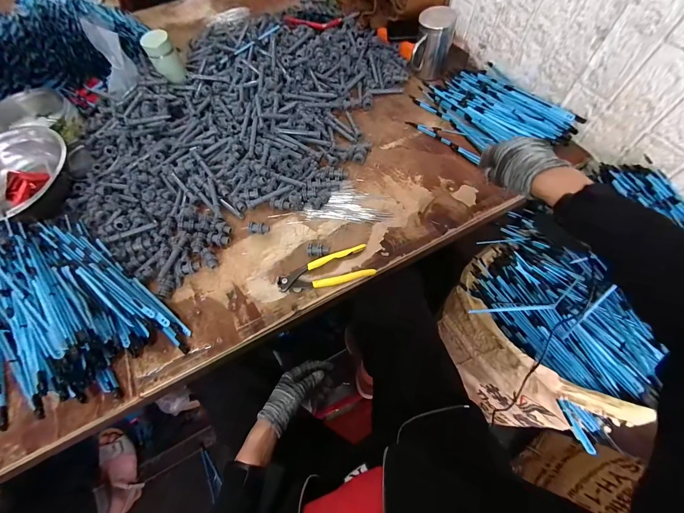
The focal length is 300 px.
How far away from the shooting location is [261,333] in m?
0.48

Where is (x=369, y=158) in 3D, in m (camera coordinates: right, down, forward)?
(0.058, -0.209, 0.630)

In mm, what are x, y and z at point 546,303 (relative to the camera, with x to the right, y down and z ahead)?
(354, 80, 511)

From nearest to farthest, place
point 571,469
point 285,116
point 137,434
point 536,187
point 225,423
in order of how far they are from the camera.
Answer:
1. point 536,187
2. point 285,116
3. point 571,469
4. point 137,434
5. point 225,423

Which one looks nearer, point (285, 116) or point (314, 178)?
point (314, 178)

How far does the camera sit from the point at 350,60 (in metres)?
0.74

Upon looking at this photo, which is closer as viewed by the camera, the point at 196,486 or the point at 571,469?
the point at 571,469

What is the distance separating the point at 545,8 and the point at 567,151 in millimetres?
266

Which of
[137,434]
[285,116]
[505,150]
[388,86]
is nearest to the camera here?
[505,150]

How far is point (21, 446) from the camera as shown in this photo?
0.42m

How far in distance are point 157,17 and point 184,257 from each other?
98.4cm

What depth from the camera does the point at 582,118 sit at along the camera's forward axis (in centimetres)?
58.1

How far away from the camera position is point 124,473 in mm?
894

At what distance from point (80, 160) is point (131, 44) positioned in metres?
0.41

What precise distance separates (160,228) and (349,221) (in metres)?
0.36

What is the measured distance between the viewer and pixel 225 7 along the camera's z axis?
1012mm

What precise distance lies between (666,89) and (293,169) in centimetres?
62.0

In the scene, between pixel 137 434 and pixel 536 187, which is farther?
pixel 137 434

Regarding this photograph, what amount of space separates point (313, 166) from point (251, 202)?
0.481 ft

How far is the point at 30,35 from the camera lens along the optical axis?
2.377 ft

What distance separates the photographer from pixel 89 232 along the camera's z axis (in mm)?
532

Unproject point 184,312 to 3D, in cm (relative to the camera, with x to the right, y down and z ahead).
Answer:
(-26.3, 9.4, 49.4)

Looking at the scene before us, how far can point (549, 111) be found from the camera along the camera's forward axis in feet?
1.98
